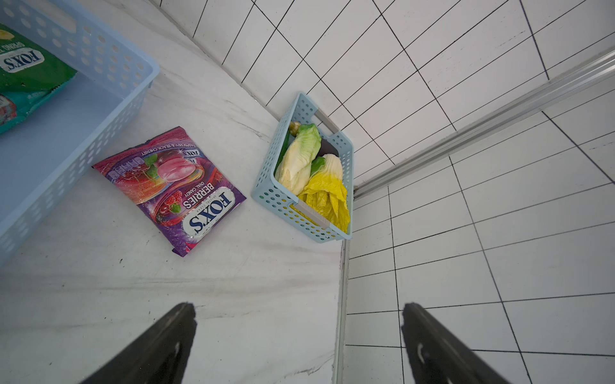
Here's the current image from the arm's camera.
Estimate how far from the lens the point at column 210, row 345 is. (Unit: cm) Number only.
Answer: 27.9
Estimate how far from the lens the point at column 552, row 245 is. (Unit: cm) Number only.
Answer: 31.5
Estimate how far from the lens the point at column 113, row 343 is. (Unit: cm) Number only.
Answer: 22.5
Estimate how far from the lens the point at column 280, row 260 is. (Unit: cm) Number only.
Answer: 40.1
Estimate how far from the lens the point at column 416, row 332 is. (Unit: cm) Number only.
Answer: 8.5
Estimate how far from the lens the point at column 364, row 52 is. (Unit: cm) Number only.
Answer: 45.1
